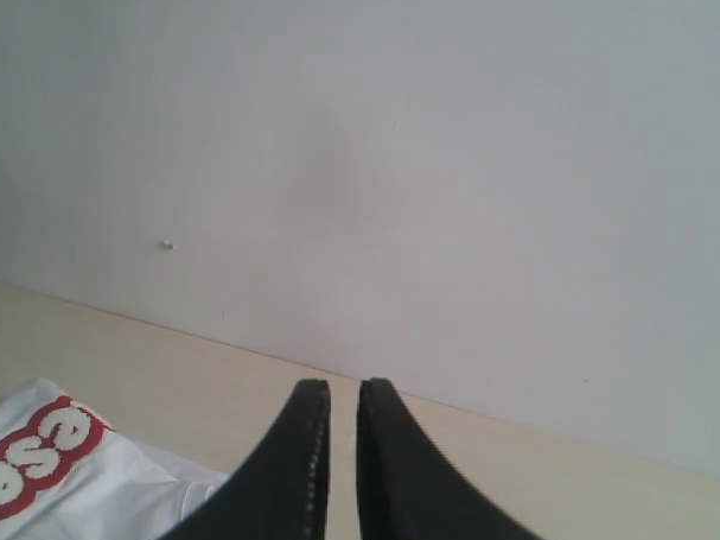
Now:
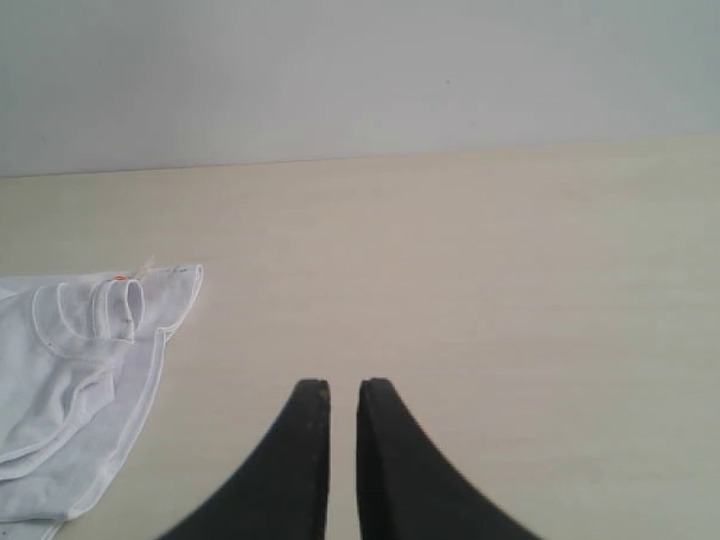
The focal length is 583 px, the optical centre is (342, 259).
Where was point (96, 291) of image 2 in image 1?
hidden
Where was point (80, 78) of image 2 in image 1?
[271, 282]
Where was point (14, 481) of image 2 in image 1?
out of view
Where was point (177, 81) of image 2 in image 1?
[346, 307]
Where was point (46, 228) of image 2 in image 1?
[204, 404]
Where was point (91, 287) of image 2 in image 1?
hidden
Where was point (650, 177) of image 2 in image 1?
out of view
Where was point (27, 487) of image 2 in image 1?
out of view
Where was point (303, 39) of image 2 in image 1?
[463, 310]
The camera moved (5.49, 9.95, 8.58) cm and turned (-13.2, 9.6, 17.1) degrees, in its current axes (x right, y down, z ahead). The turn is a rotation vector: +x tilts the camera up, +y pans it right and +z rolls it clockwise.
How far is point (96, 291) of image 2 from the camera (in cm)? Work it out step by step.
Same point in image 1: hidden, so can't triangulate
Estimated depth: about 41.3 cm
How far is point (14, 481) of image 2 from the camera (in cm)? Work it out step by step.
Same point in image 1: out of view, so can't triangulate
Estimated depth: about 32.4 cm
